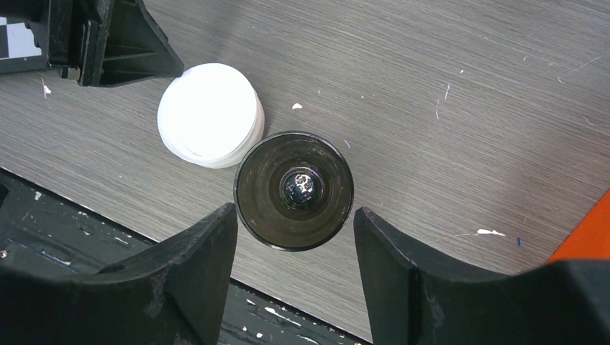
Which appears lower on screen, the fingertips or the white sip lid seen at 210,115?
the fingertips

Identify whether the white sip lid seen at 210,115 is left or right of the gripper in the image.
left

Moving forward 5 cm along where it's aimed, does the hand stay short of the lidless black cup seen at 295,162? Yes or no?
yes

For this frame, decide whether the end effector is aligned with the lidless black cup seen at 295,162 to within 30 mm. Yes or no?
no

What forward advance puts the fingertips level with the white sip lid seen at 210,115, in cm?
13.2 cm

